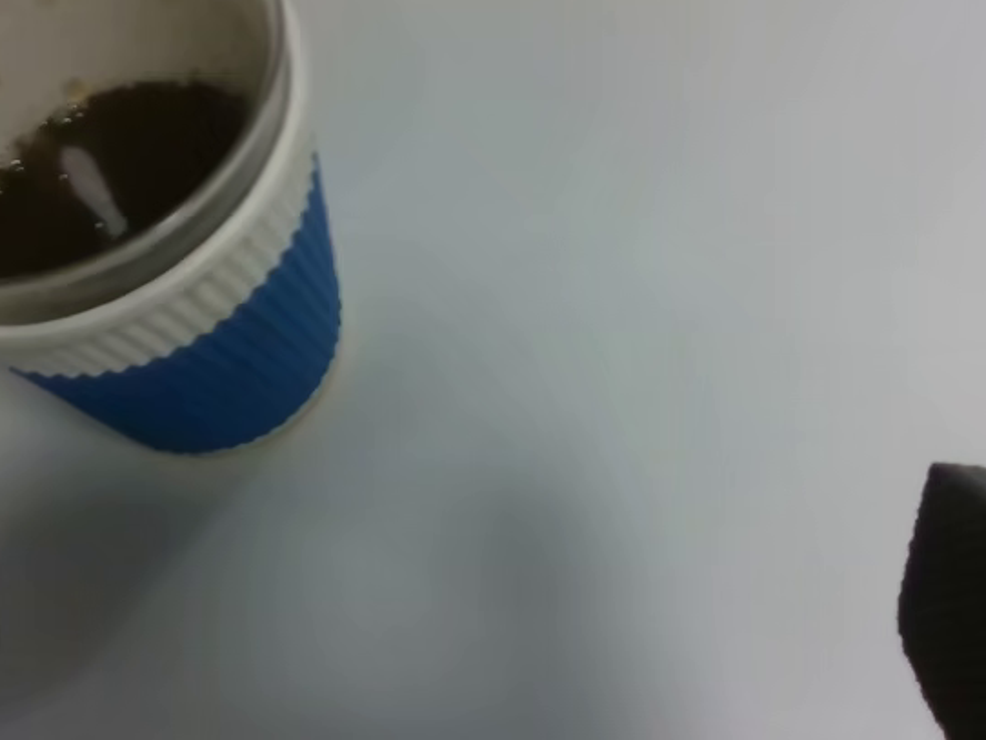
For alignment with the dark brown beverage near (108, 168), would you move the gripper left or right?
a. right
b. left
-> b.
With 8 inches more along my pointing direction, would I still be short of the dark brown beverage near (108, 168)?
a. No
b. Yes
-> a.
